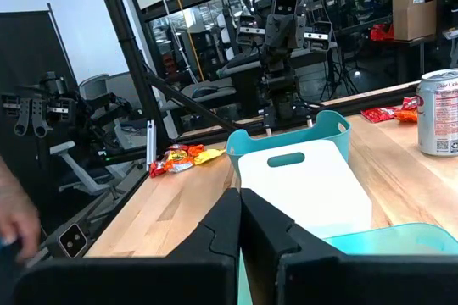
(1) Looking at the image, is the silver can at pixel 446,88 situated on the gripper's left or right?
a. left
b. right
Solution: b
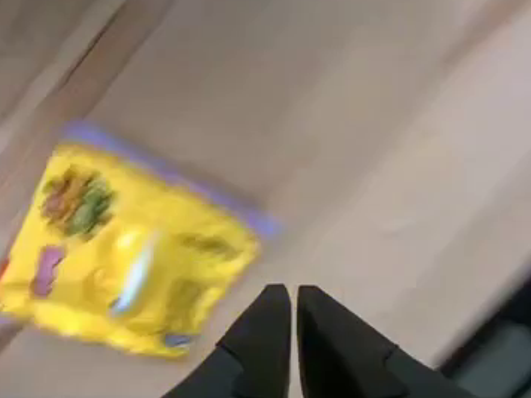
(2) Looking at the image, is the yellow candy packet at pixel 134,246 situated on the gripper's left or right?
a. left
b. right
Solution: a
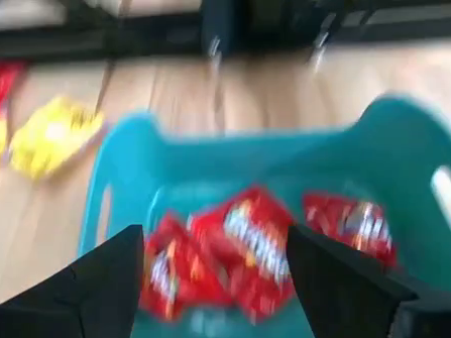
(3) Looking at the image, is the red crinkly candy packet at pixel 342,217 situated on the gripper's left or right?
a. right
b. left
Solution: a
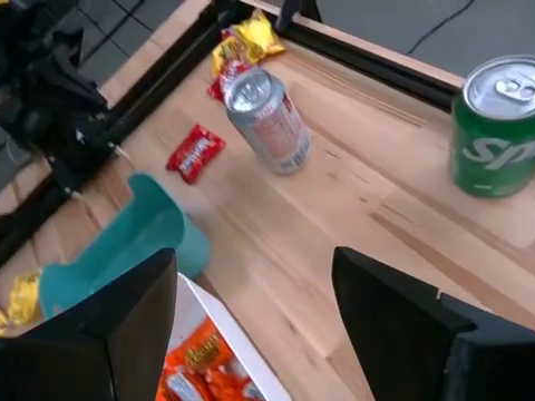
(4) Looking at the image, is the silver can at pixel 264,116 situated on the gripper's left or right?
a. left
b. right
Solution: b
